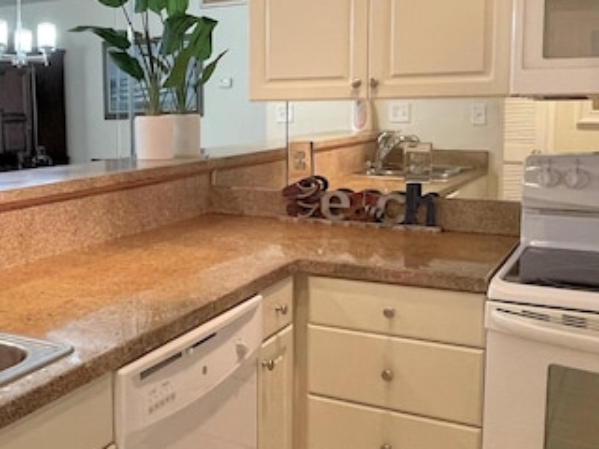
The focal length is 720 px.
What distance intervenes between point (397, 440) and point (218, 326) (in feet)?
2.17

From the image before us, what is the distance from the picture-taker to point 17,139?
14.9ft

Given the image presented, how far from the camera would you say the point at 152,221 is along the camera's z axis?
7.55ft

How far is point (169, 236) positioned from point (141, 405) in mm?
961

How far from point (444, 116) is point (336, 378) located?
3.11 ft

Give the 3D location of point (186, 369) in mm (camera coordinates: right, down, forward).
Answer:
(-225, 285, 1406)

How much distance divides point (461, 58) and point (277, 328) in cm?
95

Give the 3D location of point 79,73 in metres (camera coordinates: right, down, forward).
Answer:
(-1.50, -1.03, 4.67)

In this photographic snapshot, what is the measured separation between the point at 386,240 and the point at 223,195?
0.69 m

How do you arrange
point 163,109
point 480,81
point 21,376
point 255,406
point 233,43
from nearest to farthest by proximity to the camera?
1. point 21,376
2. point 255,406
3. point 480,81
4. point 163,109
5. point 233,43

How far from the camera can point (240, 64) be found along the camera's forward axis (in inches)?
162

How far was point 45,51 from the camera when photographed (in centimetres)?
433

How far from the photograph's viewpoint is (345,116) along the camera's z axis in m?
2.59

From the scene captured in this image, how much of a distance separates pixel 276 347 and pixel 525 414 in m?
0.58

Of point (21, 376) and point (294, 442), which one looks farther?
point (294, 442)

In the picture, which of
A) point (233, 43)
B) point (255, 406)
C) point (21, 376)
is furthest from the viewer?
point (233, 43)

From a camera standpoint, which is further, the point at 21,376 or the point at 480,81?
the point at 480,81

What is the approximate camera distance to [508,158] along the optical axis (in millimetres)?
2286

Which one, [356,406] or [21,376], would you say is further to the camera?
[356,406]

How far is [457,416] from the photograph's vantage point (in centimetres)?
184

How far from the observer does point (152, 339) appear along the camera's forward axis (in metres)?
1.30

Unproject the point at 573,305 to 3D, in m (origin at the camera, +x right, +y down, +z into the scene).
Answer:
(0.56, 0.17, 1.62)

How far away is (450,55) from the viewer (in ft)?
7.08
